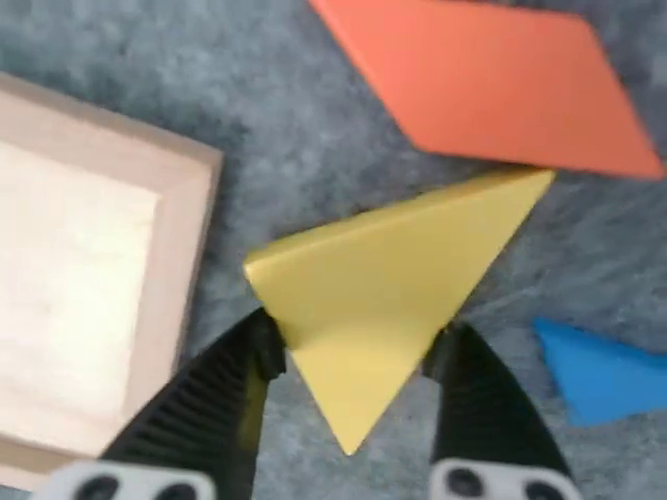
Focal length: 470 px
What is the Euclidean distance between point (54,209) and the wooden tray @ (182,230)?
approx 0.032 meters
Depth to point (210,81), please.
The depth is 0.093 meters.
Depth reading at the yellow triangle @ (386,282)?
About 0.103 meters.
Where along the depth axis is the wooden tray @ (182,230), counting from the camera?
Its depth is about 0.098 meters.
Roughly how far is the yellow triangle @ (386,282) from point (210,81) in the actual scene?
approx 0.055 meters
